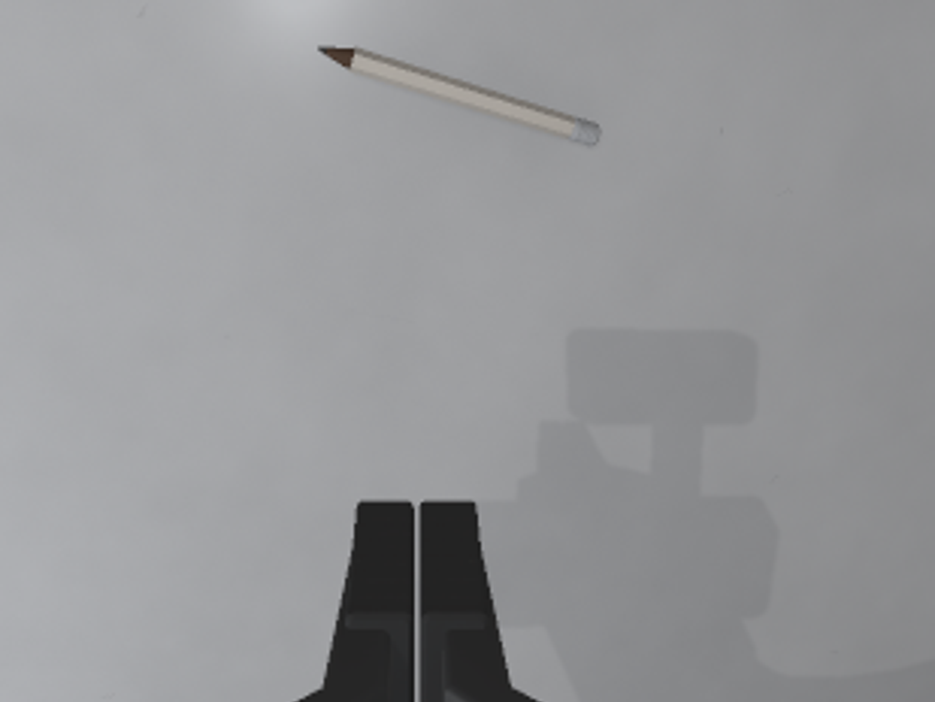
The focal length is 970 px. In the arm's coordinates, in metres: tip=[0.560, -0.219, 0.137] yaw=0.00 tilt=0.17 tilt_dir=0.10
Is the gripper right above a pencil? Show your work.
Pencil: at (464, 95)
Going straight down, the gripper lands at: (302, 181)
Gap right in the image ≈ 0.053 m
Gap up in the image ≈ 0.029 m
Image right, in the arm's axes = (cos(yaw), sin(yaw)) = (cos(0.00), sin(0.00)) = (1.000, 0.000)
Image up, in the arm's axes = (-sin(yaw), cos(yaw)) = (0.000, 1.000)
Move = gap right × image right + gap up × image up = 0.053 × (1.000, 0.000) + 0.029 × (0.000, 1.000) = (0.053, 0.029) m
Target = tip + move = (0.560, -0.219) + (0.053, 0.029) = (0.613, -0.190) m
Distance to move = √(0.053² + 0.029²) = 0.060 m
Lined up (within 0.02 m)? 0.060 ≥ 0.02, so no
